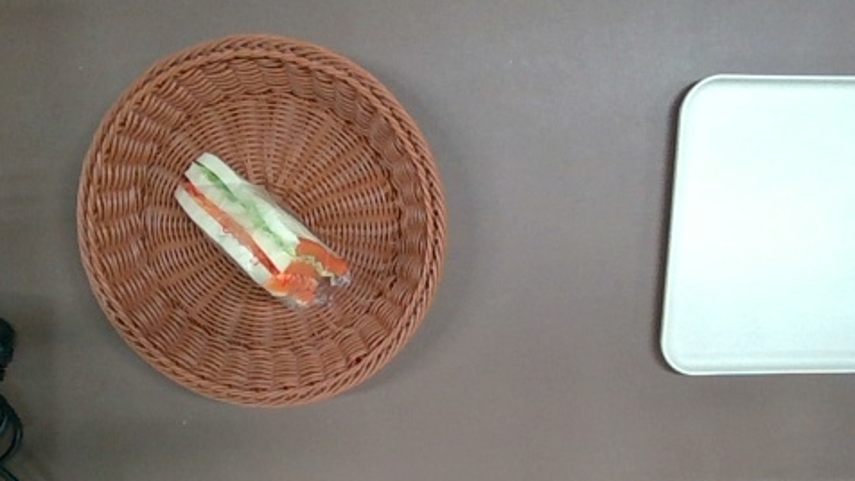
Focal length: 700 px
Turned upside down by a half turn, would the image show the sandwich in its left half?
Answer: No.
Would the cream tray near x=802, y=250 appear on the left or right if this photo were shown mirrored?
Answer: Left.
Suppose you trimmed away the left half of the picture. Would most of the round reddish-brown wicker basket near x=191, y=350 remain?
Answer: No.
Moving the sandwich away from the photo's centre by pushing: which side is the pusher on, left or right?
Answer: Right.
